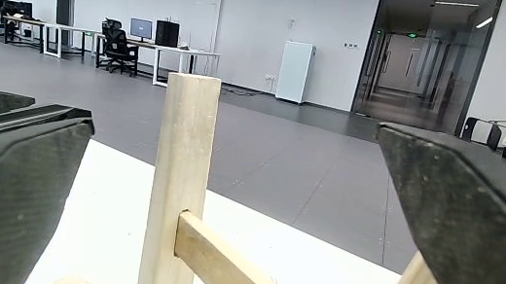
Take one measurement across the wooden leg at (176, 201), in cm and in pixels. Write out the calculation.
Physical size ≈ 3.6 cm
Edges: (151, 198), (203, 206)
Apparent size = √((203 - 151)² + (206 - 198)²) = 53 px
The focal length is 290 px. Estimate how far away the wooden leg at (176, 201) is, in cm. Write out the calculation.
Distance from the camera = focal length · physical size / apparent size = 290 · 3.6 / 53 = 19.7 cm
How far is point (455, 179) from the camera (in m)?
0.062
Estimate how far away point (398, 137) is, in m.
0.081
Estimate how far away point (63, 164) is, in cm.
7.9
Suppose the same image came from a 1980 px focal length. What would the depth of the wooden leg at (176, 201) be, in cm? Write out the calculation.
Distance from the camera = focal length · physical size / apparent size = 1980 · 3.6 / 53 = 134.5 cm
